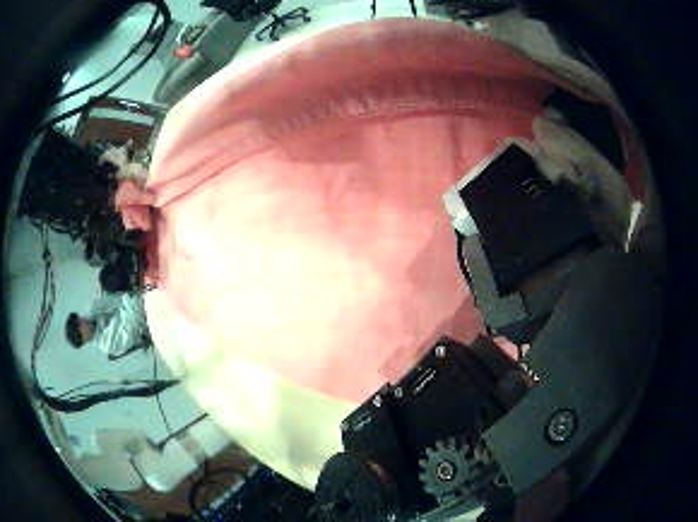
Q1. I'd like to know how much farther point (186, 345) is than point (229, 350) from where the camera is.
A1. 0.057 m

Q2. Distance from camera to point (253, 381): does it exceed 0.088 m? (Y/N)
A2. Y

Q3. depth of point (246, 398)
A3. 0.195 m

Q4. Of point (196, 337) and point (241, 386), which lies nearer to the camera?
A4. Point (241, 386)

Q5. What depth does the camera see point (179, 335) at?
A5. 0.255 m

